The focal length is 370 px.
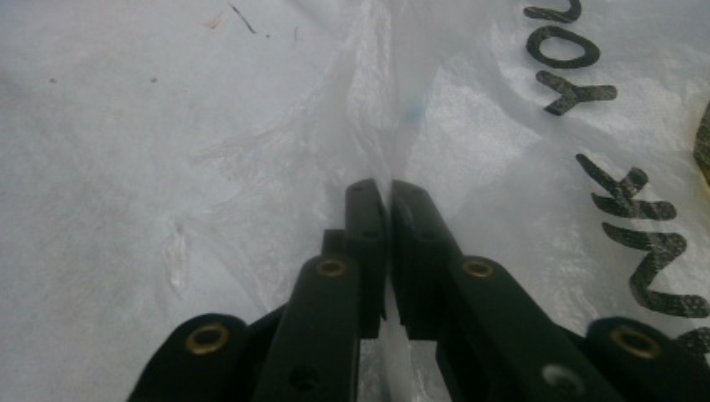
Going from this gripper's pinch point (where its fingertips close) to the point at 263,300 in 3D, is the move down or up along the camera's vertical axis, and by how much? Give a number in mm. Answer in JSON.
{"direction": "down", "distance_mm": 21}

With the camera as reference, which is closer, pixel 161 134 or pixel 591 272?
pixel 591 272

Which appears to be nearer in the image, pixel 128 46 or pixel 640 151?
pixel 640 151

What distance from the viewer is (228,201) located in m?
0.116

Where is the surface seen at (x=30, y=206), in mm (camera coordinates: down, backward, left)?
(2, -115, 103)

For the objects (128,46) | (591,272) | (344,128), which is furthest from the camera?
(128,46)

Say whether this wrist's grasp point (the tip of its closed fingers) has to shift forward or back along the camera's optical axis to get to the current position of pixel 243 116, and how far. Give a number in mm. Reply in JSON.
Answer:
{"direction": "forward", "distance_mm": 20}

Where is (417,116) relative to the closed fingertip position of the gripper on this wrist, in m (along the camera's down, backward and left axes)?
(-0.034, -0.005, -0.012)

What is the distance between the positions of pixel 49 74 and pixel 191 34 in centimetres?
5.6

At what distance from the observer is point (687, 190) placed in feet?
0.390

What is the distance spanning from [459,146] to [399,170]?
0.070 feet

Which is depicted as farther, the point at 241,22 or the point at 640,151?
the point at 241,22

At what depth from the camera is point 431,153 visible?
0.355ft

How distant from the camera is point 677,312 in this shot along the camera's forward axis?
0.285 ft

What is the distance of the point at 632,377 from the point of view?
50 millimetres

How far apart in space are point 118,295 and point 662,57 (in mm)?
212

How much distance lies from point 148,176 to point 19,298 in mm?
48

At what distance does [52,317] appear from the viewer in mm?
100

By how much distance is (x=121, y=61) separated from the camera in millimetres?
145

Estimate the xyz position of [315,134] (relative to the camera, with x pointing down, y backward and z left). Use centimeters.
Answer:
(-2.0, -11.3, 1.2)

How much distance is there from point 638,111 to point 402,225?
0.113m

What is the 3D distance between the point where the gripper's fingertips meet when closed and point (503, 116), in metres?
0.053

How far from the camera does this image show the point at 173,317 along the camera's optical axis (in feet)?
0.328

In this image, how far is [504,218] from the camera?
97 mm

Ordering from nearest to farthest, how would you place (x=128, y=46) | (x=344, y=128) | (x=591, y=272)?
(x=591, y=272), (x=344, y=128), (x=128, y=46)

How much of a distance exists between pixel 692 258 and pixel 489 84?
8.1 cm

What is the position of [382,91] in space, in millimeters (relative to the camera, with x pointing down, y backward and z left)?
(-37, -123, -10)
